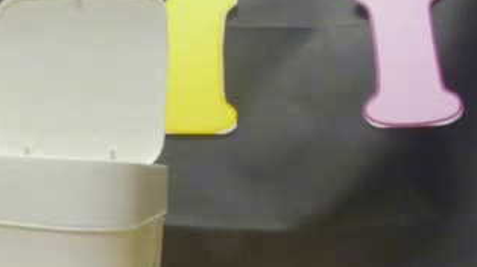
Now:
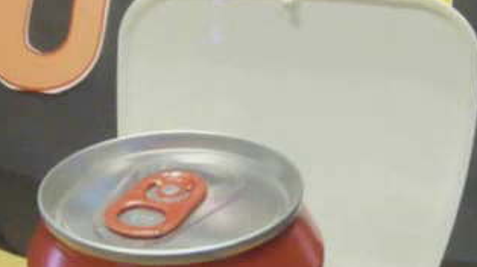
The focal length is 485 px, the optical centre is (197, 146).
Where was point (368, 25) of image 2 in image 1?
[111, 13]
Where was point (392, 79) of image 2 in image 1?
[123, 37]
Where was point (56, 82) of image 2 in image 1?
out of view
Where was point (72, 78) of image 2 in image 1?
out of view
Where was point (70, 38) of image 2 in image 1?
out of view
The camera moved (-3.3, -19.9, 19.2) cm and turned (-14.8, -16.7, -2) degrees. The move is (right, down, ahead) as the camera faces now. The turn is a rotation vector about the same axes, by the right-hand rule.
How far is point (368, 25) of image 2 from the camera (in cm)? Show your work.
Match in image 1: (111, 13)
Lens distortion: too large to triangulate
Estimated depth ≈ 22.0 cm
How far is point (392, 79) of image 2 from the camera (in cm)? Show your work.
Match in image 1: (123, 37)
Lens distortion: too large to triangulate
Estimated depth ≈ 22.4 cm
